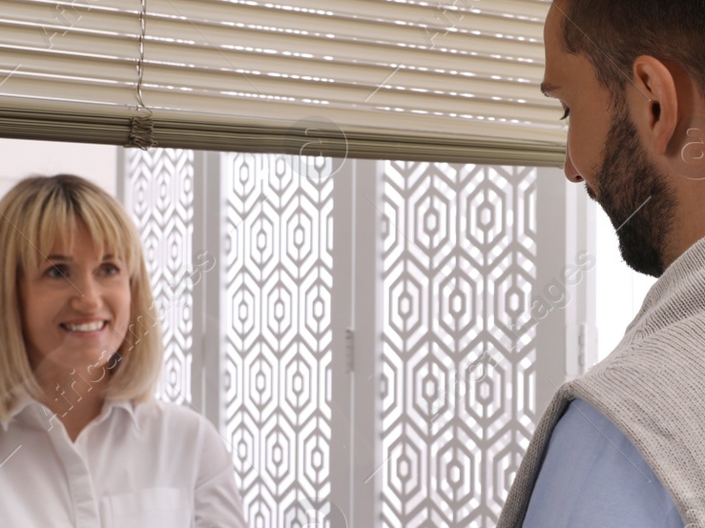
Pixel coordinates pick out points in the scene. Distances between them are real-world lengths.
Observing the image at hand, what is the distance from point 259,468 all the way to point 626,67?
909 mm

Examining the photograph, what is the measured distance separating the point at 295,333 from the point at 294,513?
0.26 meters

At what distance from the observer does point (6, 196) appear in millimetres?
1552

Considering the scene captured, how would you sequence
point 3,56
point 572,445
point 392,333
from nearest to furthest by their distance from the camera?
point 572,445 → point 3,56 → point 392,333

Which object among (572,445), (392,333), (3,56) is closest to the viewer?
(572,445)

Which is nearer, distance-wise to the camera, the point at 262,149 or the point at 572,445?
the point at 572,445

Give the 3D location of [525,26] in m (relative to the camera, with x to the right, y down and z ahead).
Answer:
(0.25, -0.34, 1.78)

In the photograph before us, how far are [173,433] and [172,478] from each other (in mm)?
65

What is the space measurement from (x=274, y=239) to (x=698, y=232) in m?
0.83

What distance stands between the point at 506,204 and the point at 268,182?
410mm

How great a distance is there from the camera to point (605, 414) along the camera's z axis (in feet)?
2.68

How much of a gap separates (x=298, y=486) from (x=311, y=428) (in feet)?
0.28

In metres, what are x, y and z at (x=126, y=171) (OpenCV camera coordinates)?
(-0.28, -0.11, 1.59)

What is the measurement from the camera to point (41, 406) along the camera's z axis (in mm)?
1617

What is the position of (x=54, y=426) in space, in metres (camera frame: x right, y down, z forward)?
(-0.38, 0.21, 1.63)

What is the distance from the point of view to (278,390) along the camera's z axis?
1.73 m

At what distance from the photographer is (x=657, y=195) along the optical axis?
100cm

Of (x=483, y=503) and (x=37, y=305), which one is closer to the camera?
(x=37, y=305)

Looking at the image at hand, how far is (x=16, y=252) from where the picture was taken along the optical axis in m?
1.57

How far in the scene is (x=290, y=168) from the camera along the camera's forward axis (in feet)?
5.51

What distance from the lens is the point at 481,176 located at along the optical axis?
188 centimetres

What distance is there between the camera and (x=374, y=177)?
1.77m

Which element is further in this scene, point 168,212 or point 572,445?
point 168,212
